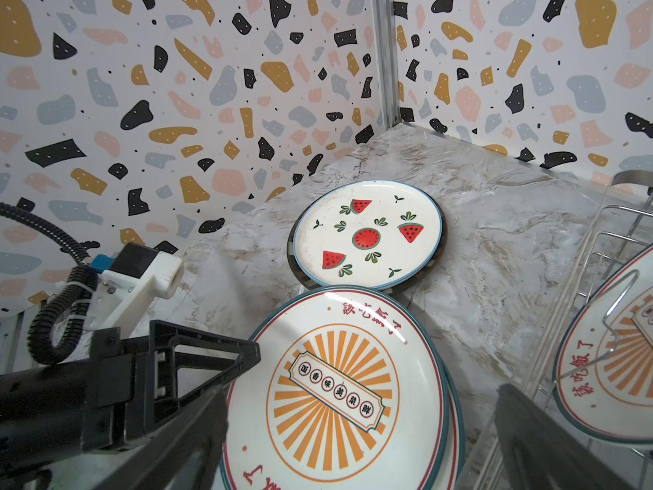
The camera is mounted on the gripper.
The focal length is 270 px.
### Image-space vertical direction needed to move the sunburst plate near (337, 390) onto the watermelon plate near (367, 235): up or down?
up

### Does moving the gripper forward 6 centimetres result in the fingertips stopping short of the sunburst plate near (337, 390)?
Yes.

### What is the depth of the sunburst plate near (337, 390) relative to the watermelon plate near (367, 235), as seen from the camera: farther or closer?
closer

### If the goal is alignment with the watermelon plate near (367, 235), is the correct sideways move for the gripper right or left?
right

